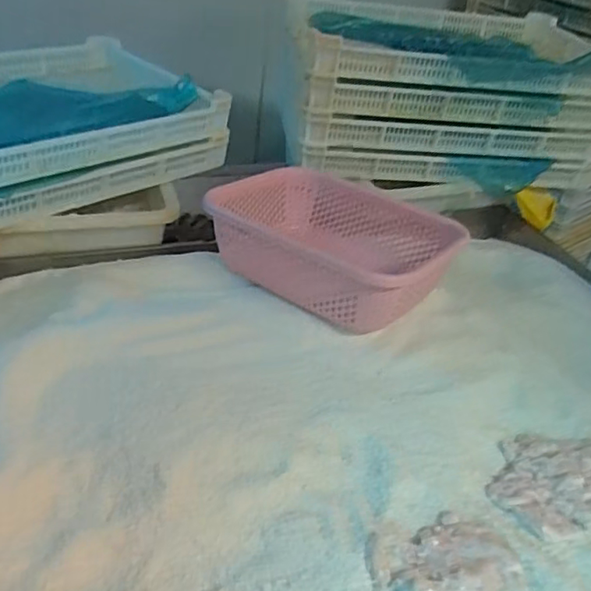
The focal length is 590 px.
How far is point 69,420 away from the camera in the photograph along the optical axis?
0.559 metres

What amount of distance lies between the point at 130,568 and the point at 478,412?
37.6 cm

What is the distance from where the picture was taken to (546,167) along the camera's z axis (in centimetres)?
81.3

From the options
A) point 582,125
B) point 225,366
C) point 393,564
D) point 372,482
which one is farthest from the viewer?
point 582,125

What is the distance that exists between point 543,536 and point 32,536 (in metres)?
0.448

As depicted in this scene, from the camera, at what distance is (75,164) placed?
63.2cm

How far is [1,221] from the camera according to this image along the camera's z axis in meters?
0.632

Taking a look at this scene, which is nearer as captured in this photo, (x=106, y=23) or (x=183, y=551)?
(x=183, y=551)

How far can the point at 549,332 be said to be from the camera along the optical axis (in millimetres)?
700

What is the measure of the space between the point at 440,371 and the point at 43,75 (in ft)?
1.865

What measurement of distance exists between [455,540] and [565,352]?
0.291 meters

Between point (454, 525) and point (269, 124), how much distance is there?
0.687 m

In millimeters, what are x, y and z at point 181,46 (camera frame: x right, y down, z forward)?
(-159, -347, 818)

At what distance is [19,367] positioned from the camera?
0.587 metres

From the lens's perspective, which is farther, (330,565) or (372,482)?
(372,482)

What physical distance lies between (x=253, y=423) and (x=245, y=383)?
0.159 feet

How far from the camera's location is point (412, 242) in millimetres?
737

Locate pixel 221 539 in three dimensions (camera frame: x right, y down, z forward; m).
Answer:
(-0.063, 0.209, 0.504)

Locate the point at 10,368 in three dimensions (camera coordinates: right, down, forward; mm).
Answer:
(-285, 73, 587)

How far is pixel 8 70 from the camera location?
0.655m

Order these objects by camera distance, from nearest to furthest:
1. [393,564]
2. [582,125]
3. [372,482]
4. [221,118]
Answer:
1. [393,564]
2. [372,482]
3. [221,118]
4. [582,125]

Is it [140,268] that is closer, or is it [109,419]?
[109,419]

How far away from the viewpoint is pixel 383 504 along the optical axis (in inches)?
20.84
